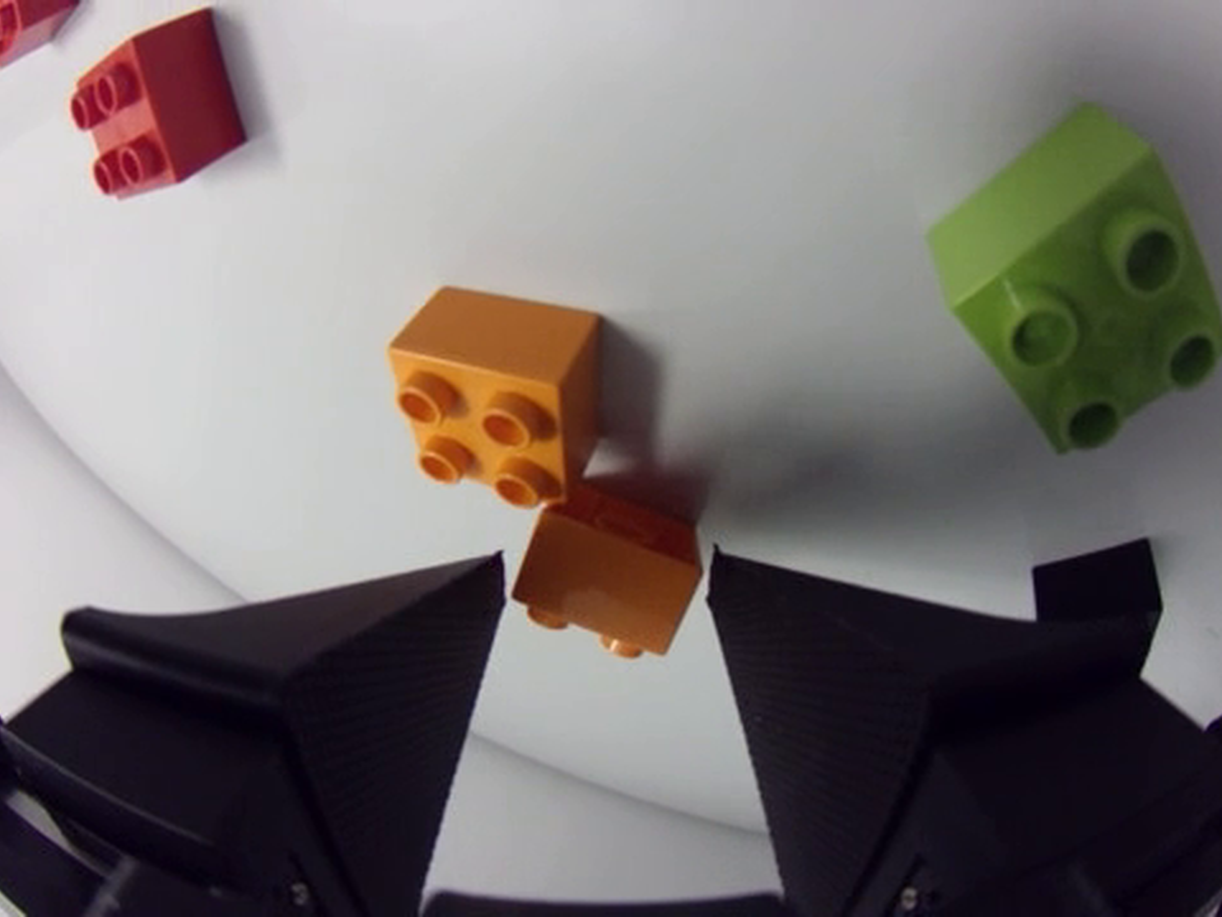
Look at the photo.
Jaw opening for the small orange brick seen at (609, 584)? Reply in plain English.
Answer:
In reality, the small orange brick seen at (609, 584) is 38 mm wide.
Out of the square orange brick seen at (495, 390) and the light green brick seen at (1080, 276), which is closer in? Reply in plain English.
Answer:
Of the square orange brick seen at (495, 390) and the light green brick seen at (1080, 276), the camera is closer to the light green brick.
Between the small orange brick seen at (609, 584) and the light green brick seen at (1080, 276), how far is it? Reply in plain English.
Answer:
The estimated distance from the small orange brick seen at (609, 584) to the light green brick seen at (1080, 276) is 106 mm.
